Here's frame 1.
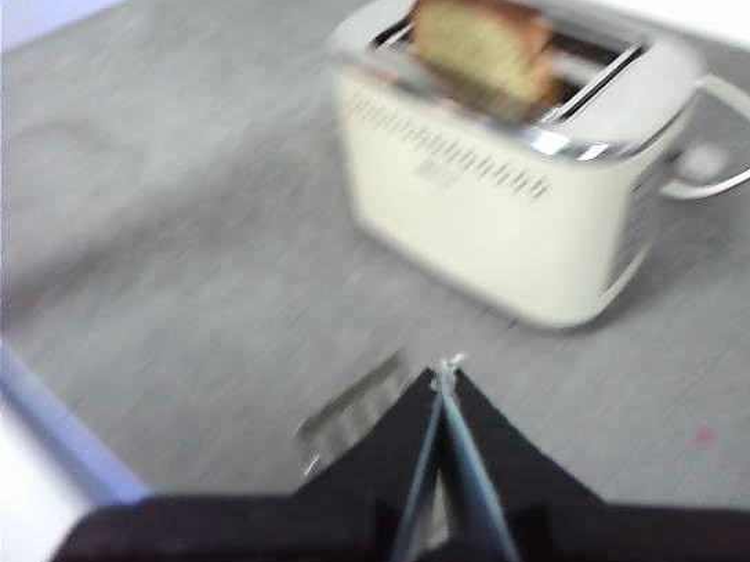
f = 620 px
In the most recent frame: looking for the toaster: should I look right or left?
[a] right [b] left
a
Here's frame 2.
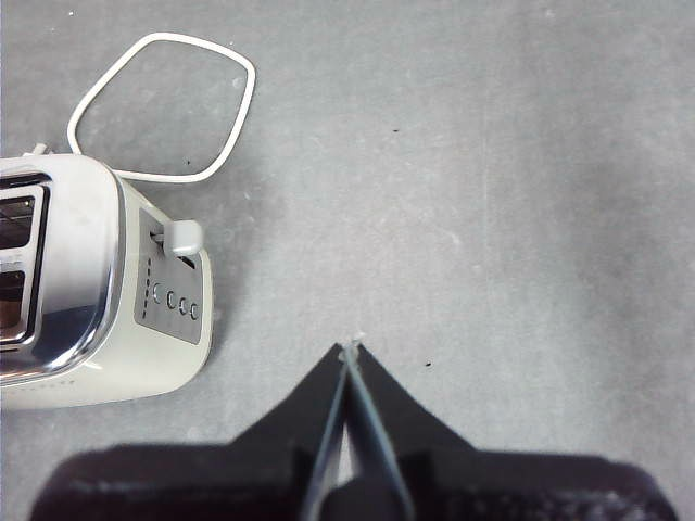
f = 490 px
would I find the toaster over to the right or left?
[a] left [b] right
a
